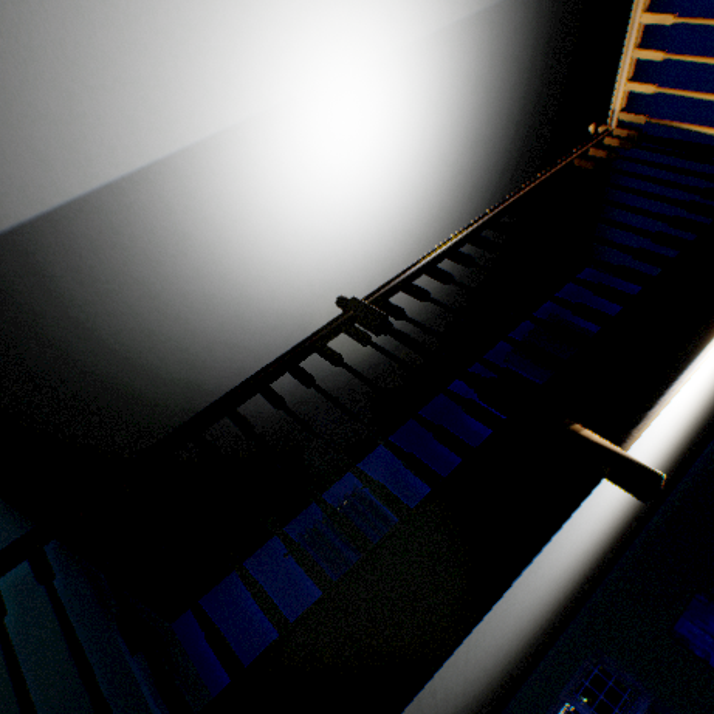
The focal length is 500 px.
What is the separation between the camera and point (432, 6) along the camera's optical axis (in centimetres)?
475

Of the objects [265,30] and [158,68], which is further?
[265,30]

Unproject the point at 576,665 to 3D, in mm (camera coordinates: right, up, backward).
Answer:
(2466, -3473, -5462)

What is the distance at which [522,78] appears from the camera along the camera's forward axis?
6112mm

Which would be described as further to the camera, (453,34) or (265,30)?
(453,34)

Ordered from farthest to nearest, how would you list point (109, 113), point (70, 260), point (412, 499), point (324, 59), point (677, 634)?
point (412, 499), point (677, 634), point (324, 59), point (70, 260), point (109, 113)

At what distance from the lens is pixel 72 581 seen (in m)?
4.12

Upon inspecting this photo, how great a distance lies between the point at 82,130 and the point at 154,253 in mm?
962

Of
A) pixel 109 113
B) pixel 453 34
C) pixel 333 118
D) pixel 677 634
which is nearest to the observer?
pixel 109 113

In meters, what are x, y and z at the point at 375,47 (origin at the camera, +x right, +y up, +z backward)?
(0.16, 2.72, -4.52)

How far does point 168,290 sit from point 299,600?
4.44 m

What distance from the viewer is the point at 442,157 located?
578 cm

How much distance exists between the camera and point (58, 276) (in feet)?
11.7

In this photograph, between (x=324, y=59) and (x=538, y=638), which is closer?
(x=538, y=638)

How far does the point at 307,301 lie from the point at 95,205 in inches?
91.1

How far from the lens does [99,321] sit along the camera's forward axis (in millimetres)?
3905

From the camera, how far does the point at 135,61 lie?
3.31 meters

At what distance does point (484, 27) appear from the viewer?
5.30 meters

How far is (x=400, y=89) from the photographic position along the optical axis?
4918 mm

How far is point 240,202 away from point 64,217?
139cm

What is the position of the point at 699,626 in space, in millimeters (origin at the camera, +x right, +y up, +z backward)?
(3888, -3075, -5580)

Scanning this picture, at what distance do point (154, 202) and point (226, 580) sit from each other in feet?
17.0

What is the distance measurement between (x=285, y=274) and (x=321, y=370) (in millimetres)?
1486
